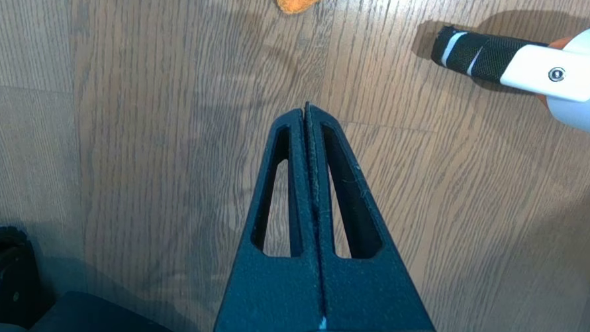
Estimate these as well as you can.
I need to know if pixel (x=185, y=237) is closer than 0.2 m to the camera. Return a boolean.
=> False
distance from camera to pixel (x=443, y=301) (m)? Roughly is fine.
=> Approximately 0.53 m.
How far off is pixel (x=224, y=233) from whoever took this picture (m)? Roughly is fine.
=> Approximately 0.49 m.
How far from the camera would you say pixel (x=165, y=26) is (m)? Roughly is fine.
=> Approximately 0.39 m.
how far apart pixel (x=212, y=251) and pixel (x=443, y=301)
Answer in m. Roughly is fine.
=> Approximately 0.28 m.
